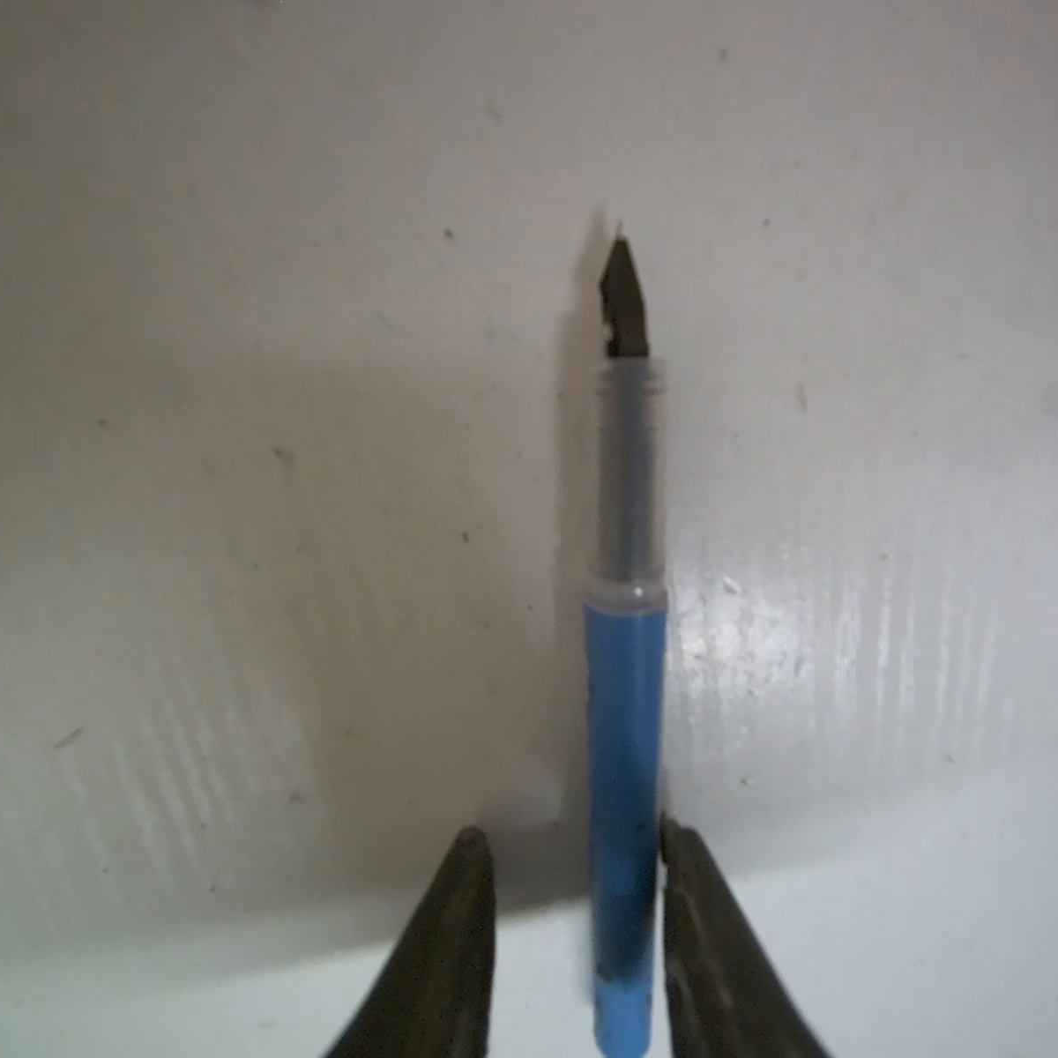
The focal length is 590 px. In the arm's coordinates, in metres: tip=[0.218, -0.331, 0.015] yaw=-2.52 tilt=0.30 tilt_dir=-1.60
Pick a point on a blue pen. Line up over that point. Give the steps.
Blue pen: pixel (625, 592)
Going straight down, the gripper lands at: (569, 843)
Error right in the image ≈ 0.008 m
Error up in the image ≈ 0.042 m
Image right, in the arm's axes = (cos(yaw), sin(yaw)) = (cos(-2.52), sin(-2.52)) = (-0.813, -0.582)
Image up, in the arm's axes = (-sin(yaw), cos(yaw)) = (0.582, -0.813)
Move = error right * image right + error up * image up = 0.008 * (-0.813, -0.582) + 0.042 * (0.582, -0.813) = (0.018, -0.039) m
Target = tip + move = (0.218, -0.331) + (0.018, -0.039) = (0.236, -0.370) m
Length of the move = sqrt(0.018^2 + (-0.039)^2) = 0.043 m
Already lined up (within 0.02 m)? 0.043 >= 0.02, so no
